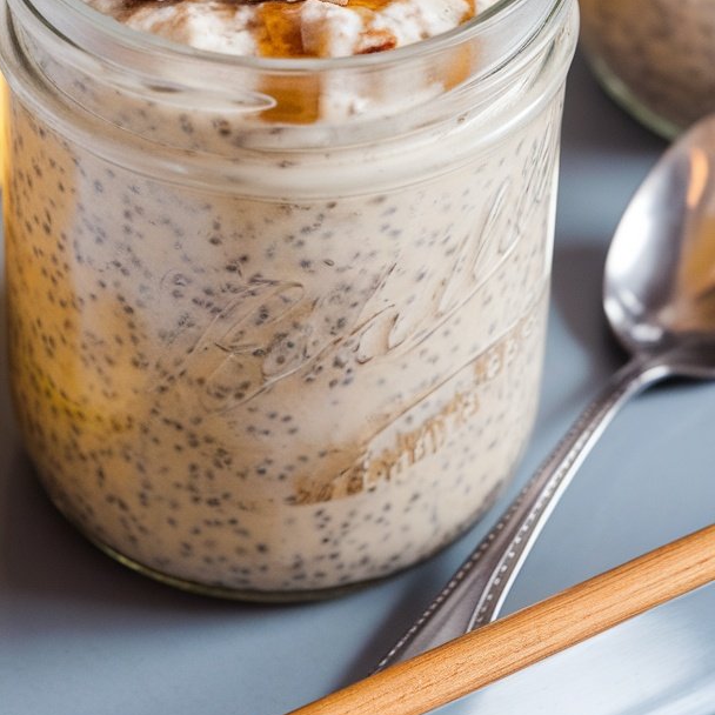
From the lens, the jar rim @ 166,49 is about 36.4 cm away.
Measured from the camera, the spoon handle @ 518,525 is 42.6 cm away.
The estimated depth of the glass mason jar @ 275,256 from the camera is 37.5 cm.
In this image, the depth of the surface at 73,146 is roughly 38.4 cm.
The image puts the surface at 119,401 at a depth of 40.0 cm.
